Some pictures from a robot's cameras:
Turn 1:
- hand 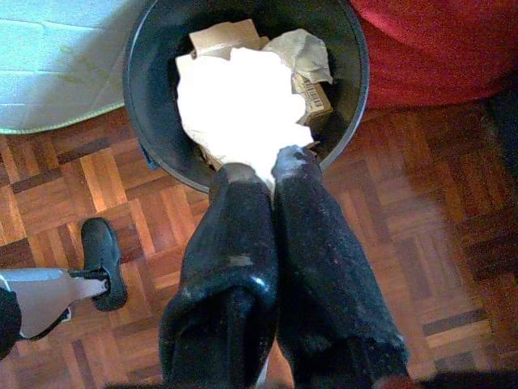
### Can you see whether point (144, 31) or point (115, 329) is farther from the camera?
point (115, 329)

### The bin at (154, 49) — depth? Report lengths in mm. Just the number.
426

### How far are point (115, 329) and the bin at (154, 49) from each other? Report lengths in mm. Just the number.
553

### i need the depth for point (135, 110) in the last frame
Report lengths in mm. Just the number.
414

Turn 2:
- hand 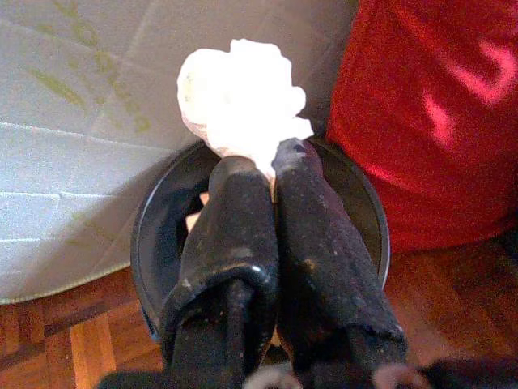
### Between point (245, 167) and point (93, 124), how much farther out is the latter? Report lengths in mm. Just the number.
263

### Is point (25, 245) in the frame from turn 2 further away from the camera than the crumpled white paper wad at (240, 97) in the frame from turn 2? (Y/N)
Y

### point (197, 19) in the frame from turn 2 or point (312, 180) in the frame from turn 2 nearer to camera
point (312, 180) in the frame from turn 2

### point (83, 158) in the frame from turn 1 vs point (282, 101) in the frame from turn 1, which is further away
point (83, 158) in the frame from turn 1

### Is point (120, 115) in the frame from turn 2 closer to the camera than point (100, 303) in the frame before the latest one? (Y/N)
Y

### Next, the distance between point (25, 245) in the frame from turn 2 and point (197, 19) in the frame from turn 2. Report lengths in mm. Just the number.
404

